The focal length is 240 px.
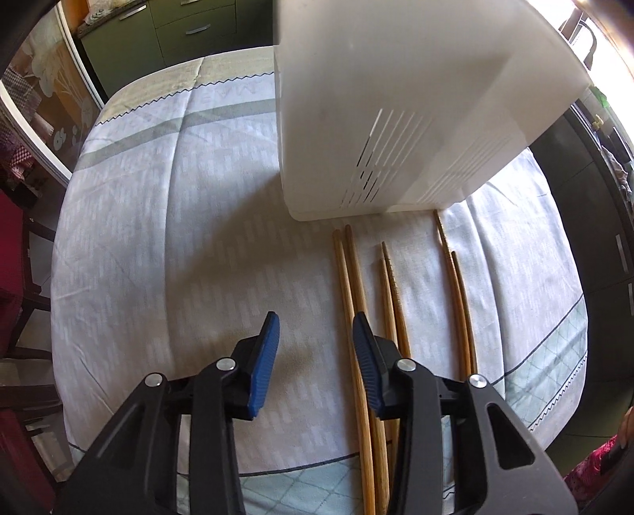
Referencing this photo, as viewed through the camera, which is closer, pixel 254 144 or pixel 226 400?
pixel 226 400

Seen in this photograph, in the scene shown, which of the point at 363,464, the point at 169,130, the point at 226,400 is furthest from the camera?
the point at 169,130

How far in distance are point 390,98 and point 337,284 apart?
0.109 m

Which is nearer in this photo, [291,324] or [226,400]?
[226,400]

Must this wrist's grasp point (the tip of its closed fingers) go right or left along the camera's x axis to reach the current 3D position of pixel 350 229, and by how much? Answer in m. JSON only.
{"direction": "right", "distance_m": 0.023}

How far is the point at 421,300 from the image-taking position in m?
0.151

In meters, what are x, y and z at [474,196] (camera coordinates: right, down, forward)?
(0.145, -0.057, 0.183)

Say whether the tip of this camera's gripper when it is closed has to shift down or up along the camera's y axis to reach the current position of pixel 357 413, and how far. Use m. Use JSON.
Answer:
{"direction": "down", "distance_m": 0.058}

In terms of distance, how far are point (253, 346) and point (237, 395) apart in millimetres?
25

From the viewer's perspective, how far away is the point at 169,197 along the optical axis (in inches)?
6.05

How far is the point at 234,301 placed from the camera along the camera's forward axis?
0.139 metres

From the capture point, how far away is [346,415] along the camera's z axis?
0.126m

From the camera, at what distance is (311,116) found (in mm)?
70

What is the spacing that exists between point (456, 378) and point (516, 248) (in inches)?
5.48

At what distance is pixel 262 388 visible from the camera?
0.075 meters

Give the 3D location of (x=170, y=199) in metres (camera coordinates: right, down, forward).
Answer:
(-0.106, -0.045, 0.153)

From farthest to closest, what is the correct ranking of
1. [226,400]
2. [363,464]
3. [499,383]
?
[499,383]
[363,464]
[226,400]

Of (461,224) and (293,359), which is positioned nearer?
(293,359)

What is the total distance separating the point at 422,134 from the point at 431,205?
0.292 ft

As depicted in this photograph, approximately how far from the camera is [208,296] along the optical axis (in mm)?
138

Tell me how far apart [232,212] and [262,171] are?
3.8 centimetres

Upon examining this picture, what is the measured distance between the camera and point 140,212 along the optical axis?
148mm

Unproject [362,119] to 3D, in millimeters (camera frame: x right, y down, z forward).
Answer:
(16, -48, 73)

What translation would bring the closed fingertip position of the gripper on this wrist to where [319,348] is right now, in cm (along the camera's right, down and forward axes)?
(0.3, 1.8, 0.6)

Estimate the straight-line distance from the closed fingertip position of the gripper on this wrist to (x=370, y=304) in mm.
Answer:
38

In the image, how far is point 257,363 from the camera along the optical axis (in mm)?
79

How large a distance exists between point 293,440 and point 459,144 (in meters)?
0.183
